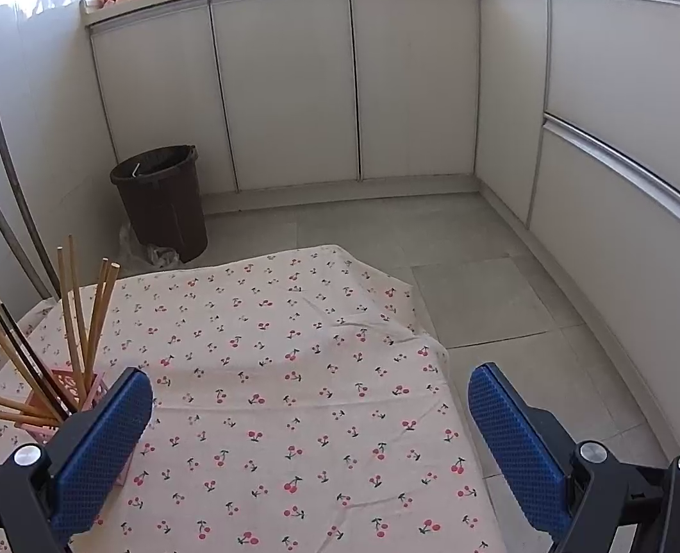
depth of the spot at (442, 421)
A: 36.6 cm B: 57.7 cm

A

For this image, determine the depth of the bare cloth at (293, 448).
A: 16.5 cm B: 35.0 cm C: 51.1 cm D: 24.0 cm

B

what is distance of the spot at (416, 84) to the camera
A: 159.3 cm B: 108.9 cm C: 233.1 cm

B

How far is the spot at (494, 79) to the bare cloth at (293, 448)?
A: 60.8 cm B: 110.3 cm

B

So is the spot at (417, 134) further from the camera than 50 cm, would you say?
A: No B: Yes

B

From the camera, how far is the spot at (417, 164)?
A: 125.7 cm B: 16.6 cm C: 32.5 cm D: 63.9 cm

A

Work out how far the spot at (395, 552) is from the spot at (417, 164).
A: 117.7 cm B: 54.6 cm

A

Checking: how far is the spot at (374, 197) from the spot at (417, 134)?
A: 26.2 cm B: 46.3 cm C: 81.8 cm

A

